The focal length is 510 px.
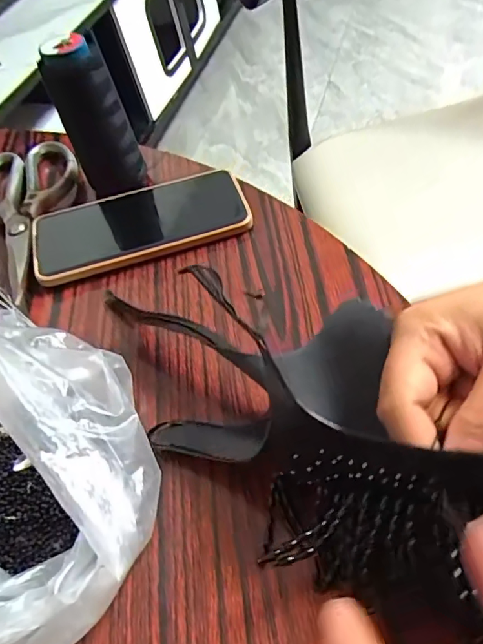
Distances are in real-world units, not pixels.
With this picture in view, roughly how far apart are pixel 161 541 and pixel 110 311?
163mm

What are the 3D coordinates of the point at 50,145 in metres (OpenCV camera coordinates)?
(-0.172, -0.159, 0.489)

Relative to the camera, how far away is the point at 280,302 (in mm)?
346

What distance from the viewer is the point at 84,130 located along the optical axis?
0.39m

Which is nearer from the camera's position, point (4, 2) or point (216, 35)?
point (4, 2)

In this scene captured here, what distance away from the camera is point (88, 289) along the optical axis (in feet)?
1.25

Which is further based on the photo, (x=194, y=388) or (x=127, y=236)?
(x=127, y=236)

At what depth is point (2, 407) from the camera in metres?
0.24

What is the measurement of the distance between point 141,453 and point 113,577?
5.7 cm

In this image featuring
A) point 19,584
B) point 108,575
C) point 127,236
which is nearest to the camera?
point 108,575

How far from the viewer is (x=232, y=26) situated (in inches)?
101.98

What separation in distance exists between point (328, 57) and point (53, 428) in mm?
2382

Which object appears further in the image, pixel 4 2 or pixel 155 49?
pixel 155 49

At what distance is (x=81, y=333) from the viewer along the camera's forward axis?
1.163 ft

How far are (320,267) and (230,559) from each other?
0.662 ft

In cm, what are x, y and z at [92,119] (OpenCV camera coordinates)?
(-10.6, -14.5, 38.7)

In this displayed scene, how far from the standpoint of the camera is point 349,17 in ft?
8.01

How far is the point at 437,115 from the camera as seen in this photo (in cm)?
91.5

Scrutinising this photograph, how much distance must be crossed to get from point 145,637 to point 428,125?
0.93 m

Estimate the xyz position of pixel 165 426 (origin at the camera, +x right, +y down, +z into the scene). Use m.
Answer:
(-0.043, 0.060, 0.292)

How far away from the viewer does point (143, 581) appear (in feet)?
0.80

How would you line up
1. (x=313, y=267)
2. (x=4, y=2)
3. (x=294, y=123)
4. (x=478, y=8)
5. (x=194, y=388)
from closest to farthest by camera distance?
(x=194, y=388), (x=313, y=267), (x=294, y=123), (x=4, y=2), (x=478, y=8)

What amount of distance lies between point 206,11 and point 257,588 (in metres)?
2.65
